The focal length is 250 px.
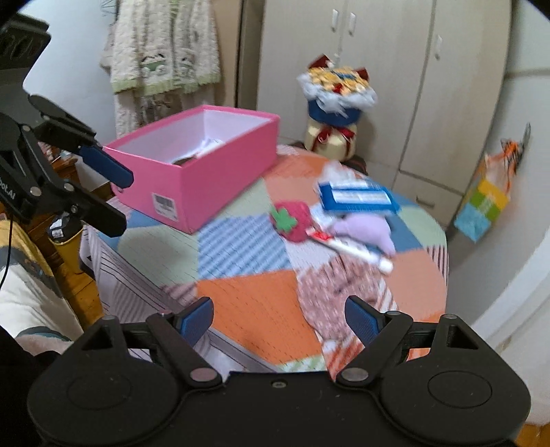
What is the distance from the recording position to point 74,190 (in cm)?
11.0

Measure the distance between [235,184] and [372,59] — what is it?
85.6 centimetres

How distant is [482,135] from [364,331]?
116.6 centimetres

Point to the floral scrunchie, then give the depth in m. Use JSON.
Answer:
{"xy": [338, 292], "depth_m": 0.271}

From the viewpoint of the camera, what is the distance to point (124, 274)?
29.6 cm

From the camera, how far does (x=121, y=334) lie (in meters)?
0.069

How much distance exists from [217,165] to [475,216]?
0.730 meters

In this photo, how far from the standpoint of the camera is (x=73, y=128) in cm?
14.8

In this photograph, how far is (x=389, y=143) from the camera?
97.5 centimetres

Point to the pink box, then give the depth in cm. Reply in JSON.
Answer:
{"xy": [192, 185], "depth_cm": 31.8}

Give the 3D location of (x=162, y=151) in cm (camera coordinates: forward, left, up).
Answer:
(47.7, 24.4, 19.3)

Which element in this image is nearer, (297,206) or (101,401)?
(101,401)

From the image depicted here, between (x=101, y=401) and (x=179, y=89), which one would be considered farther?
(x=179, y=89)

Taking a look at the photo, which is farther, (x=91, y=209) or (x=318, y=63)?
(x=318, y=63)

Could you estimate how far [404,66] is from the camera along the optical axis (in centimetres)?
74.4

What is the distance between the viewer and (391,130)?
93.6 cm

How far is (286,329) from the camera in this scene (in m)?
0.265

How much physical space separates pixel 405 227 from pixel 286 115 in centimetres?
86.9

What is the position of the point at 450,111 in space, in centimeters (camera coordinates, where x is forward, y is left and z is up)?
(76.9, -70.8, 54.0)
